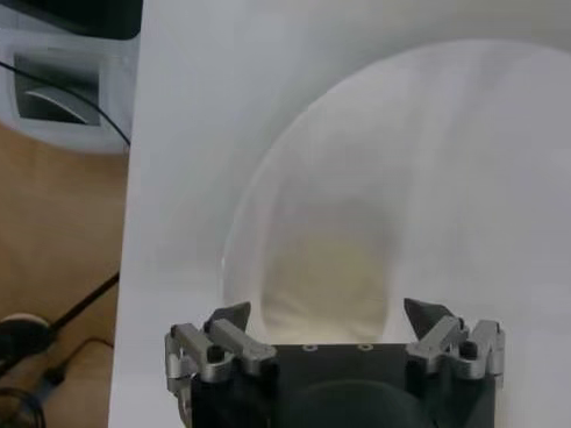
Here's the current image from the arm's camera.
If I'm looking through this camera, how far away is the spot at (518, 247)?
9.3 inches or so.
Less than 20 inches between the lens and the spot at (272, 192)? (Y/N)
Y
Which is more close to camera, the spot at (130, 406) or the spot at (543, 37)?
The spot at (543, 37).
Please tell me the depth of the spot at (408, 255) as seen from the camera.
9.6 inches, roughly.
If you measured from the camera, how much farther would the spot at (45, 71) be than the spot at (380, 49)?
About 21.2 inches.
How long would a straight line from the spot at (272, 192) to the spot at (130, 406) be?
I'd say 7.2 inches.
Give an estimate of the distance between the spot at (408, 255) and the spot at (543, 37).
The distance is about 6.3 inches.
